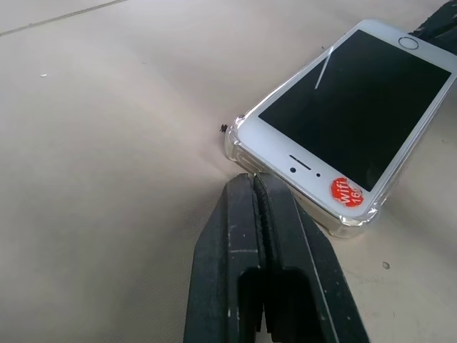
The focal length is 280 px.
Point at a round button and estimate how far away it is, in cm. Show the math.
Pixel: (408, 43)
Opposite edges: (399, 43), (418, 43)
Size in the image = 418 - 399 = 19 px
Real size: about 1.1 cm
Depth = focal length * real size / size in the image = 280 * 1.1 / 19 = 16.2 cm
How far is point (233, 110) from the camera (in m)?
0.124
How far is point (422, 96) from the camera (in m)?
0.129
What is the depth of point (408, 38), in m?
0.155
